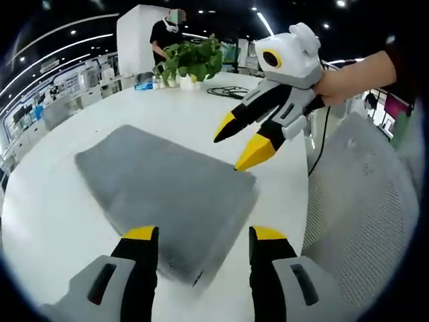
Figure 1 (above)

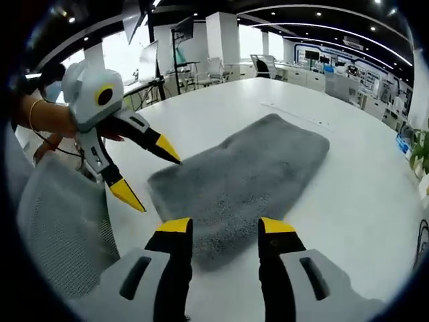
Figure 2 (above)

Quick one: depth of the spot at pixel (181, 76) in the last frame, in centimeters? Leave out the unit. 200.5
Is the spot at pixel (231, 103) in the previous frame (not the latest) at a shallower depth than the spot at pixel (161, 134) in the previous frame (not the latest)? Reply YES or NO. NO.
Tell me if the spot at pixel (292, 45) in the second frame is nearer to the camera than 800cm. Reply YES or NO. YES.
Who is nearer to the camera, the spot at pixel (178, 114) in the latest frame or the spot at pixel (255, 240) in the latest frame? spot at pixel (255, 240) in the latest frame
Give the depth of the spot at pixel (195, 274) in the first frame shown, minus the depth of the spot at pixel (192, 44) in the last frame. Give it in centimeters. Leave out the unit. -346.3
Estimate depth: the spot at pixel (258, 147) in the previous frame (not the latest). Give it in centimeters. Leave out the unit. 14.6
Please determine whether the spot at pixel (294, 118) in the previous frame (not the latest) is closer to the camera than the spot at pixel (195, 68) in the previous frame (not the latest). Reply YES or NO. YES.
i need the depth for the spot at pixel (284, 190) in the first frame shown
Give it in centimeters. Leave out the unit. 21.1
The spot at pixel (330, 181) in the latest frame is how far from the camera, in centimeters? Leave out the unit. 20.2
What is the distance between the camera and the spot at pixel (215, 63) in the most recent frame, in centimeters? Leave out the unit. 293.7
